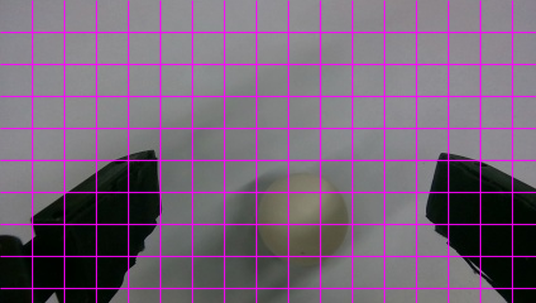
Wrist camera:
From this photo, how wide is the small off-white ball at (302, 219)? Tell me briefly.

Maybe 1.5 in.

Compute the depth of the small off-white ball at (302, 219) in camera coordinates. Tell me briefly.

4.2 in.

